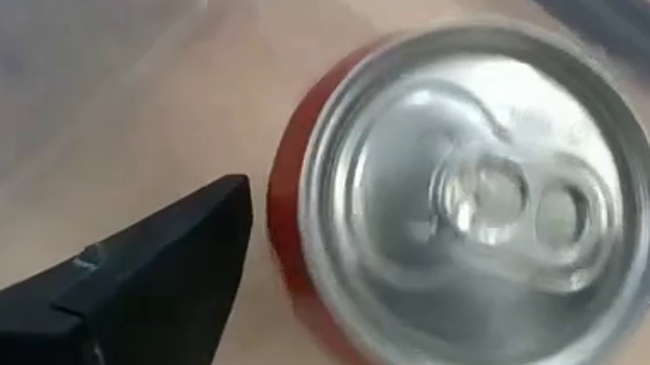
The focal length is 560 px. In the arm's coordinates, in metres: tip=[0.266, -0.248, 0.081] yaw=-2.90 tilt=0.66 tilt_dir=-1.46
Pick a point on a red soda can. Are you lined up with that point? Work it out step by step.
Red soda can: pixel (477, 206)
Going straight down, the gripper lands at: (449, 205)
Offset right in the picture ≈ -0.002 m
Offset up in the picture ≈ -0.004 m
Picture right, in the arm's axes = (cos(yaw), sin(yaw)) = (cos(-2.90), sin(-2.90)) = (-0.971, -0.239)
Picture up, in the arm's axes = (-sin(yaw), cos(yaw)) = (0.239, -0.971)
Move = offset right × picture right + offset up × picture up = -0.002 × (-0.971, -0.239) + (-0.004) × (0.239, -0.971) = (0.001, 0.004) m
Goal = tip + move = (0.266, -0.248) + (0.001, 0.004) = (0.267, -0.244) m
Length of the move = √(0.001² + 0.004²) = 0.004 m
Lined up (within 0.02 m)? 0.004 < 0.02, so yes
